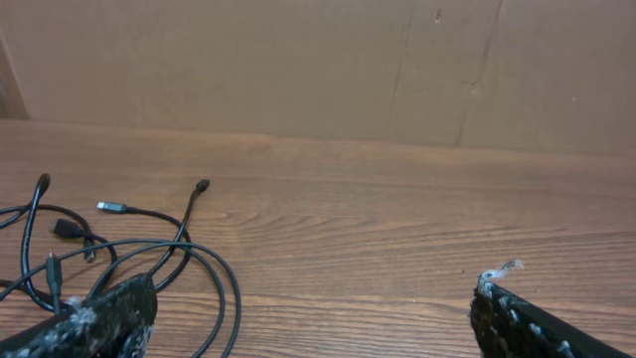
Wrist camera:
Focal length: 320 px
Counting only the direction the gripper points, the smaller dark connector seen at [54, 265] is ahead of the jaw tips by 13 centimeters.
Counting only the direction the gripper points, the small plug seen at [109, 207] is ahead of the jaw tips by 25 centimeters.
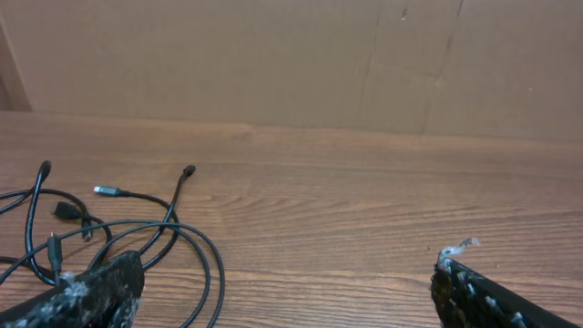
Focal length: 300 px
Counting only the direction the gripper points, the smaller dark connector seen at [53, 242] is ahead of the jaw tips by 13 centimeters.
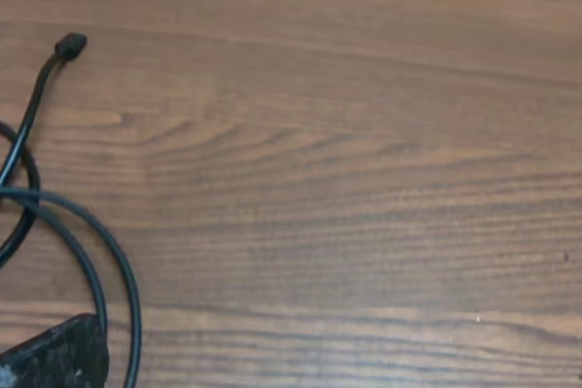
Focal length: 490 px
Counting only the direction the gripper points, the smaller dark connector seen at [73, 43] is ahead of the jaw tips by 25 centimeters.
